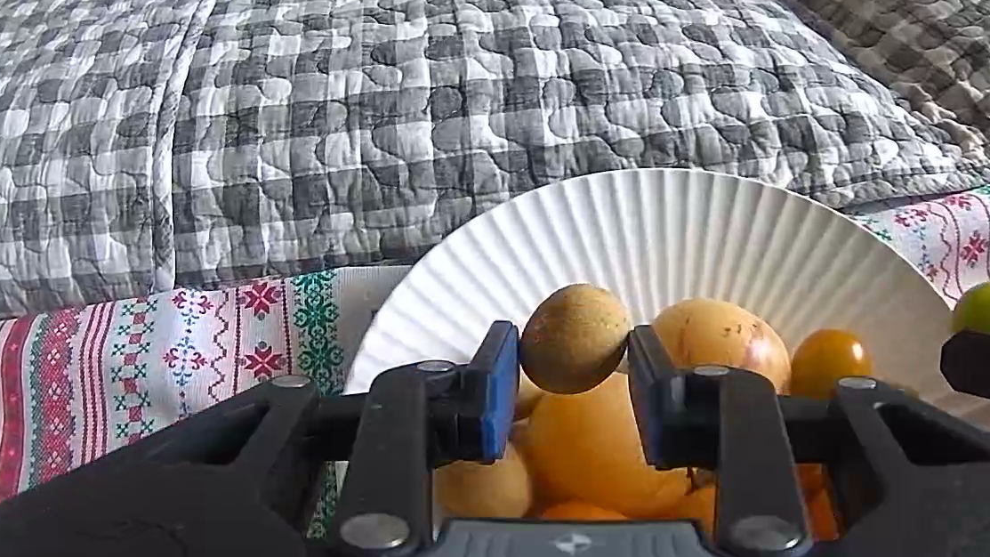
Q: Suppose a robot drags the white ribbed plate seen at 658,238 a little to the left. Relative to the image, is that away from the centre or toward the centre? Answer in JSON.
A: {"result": "toward the centre"}
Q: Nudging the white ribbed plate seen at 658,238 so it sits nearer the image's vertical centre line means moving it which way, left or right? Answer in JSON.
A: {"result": "left"}
